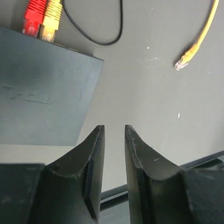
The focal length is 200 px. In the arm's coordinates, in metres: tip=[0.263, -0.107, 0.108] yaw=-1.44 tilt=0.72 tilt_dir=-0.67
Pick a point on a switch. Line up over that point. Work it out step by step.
Switch: pixel (12, 88)
Spot straight below the gripper: (77, 100)
Error right in the picture ≈ -0.056 m
Error up in the picture ≈ 0.024 m
Picture right, in the arm's axes = (cos(yaw), sin(yaw)) = (cos(-1.44), sin(-1.44)) = (0.130, -0.991)
Picture up, in the arm's axes = (-sin(yaw), cos(yaw)) = (0.991, 0.130)
Move = error right · picture right + error up · picture up = -0.056 · (0.130, -0.991) + 0.024 · (0.991, 0.130) = (0.017, 0.059) m
New position = tip + move = (0.263, -0.107) + (0.017, 0.059) = (0.280, -0.048) m
Length of the move = √(0.017² + 0.059²) = 0.061 m
Lined up already (within 0.02 m)? 0.061 ≥ 0.02, so no
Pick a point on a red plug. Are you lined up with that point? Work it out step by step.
Red plug: pixel (35, 13)
Spot straight below the gripper: (77, 100)
Error right in the picture ≈ -0.028 m
Error up in the picture ≈ 0.081 m
Picture right, in the arm's axes = (cos(yaw), sin(yaw)) = (cos(-1.44), sin(-1.44)) = (0.130, -0.991)
Picture up, in the arm's axes = (-sin(yaw), cos(yaw)) = (0.991, 0.130)
Move = error right · picture right + error up · picture up = -0.028 · (0.130, -0.991) + 0.081 · (0.991, 0.130) = (0.077, 0.038) m
New position = tip + move = (0.263, -0.107) + (0.077, 0.038) = (0.340, -0.069) m
Length of the move = √(0.077² + 0.038²) = 0.086 m
Lined up (within 0.02 m)? 0.086 ≥ 0.02, so no
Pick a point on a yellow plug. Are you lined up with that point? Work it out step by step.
Yellow plug: pixel (51, 15)
Spot straight below the gripper: (77, 100)
Error right in the picture ≈ -0.015 m
Error up in the picture ≈ 0.080 m
Picture right, in the arm's axes = (cos(yaw), sin(yaw)) = (cos(-1.44), sin(-1.44)) = (0.130, -0.991)
Picture up, in the arm's axes = (-sin(yaw), cos(yaw)) = (0.991, 0.130)
Move = error right · picture right + error up · picture up = -0.015 · (0.130, -0.991) + 0.080 · (0.991, 0.130) = (0.077, 0.025) m
New position = tip + move = (0.263, -0.107) + (0.077, 0.025) = (0.340, -0.082) m
Length of the move = √(0.077² + 0.025²) = 0.081 m
Lined up (within 0.02 m)? 0.081 ≥ 0.02, so no
